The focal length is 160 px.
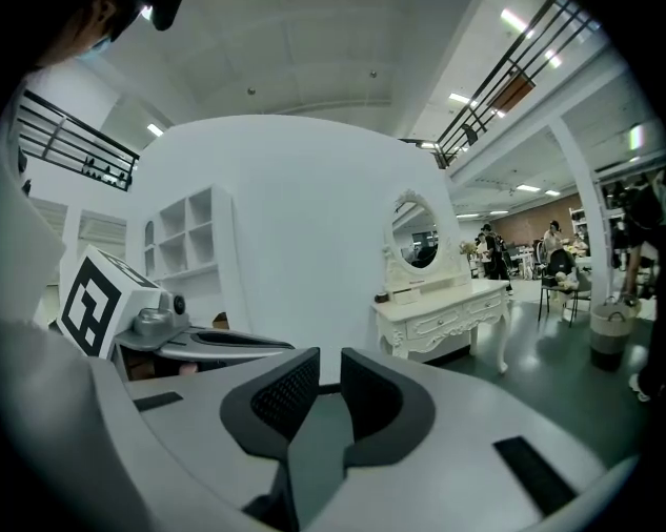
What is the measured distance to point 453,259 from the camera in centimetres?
121.4

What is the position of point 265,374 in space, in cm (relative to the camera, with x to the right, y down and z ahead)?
(-3.3, 5.3, 6.4)

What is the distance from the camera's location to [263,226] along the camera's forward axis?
3.573ft

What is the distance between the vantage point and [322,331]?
3.711 feet

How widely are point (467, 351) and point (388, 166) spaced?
1.973 metres

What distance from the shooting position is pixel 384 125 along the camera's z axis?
9.432ft

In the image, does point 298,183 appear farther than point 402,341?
Yes

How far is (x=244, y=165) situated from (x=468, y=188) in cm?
423.8

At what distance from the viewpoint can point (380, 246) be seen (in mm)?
1188

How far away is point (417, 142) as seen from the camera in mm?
2860

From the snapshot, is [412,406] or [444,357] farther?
[444,357]

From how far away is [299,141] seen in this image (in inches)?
44.94

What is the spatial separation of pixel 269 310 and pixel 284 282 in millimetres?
240

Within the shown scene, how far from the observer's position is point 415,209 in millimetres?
1266

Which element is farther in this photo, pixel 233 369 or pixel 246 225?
pixel 246 225

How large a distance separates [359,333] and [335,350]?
0.759ft

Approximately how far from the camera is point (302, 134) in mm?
1147

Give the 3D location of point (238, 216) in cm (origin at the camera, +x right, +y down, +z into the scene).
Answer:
(-71.7, -38.3, 106.9)

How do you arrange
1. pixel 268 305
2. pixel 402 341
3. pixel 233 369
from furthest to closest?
1. pixel 268 305
2. pixel 402 341
3. pixel 233 369

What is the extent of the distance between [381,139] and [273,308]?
1.748 metres

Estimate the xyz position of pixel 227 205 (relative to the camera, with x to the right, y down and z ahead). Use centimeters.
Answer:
(-79.2, -46.1, 102.5)

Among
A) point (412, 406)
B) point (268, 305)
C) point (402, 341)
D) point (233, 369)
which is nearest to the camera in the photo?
point (412, 406)

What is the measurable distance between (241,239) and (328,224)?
0.660 m
